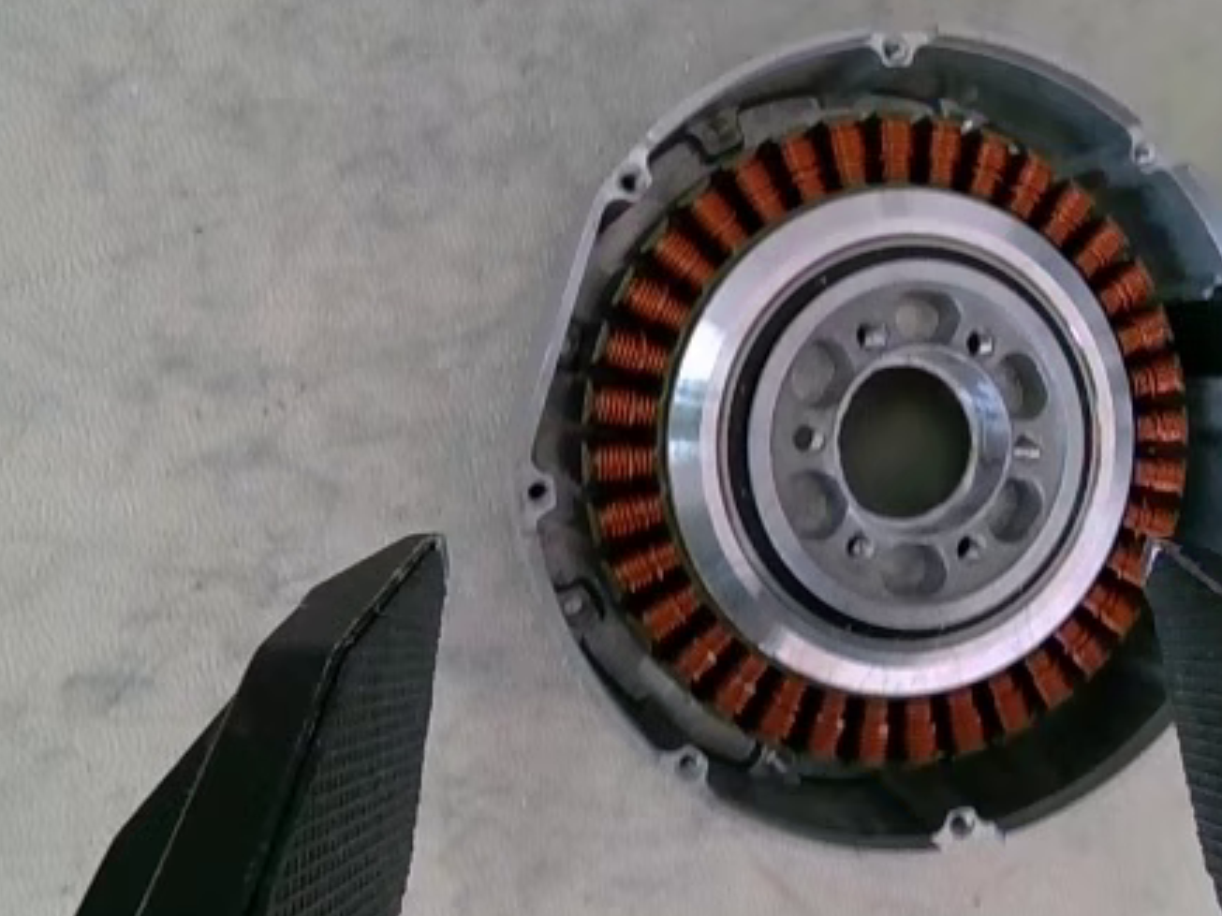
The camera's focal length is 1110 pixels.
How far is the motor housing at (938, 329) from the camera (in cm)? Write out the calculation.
Real span ~ 9.5 cm
Endpoints: (724, 793), (1059, 69)
Span in pixels = sqrt((1059 - 724)**2 + (793 - 69)**2) = 798 px
Distance = focal length * real span / span in pixels = 1110 * 9.5 / 798 = 13.2 cm
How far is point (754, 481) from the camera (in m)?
0.125
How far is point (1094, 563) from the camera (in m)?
0.134
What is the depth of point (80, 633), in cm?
11.5
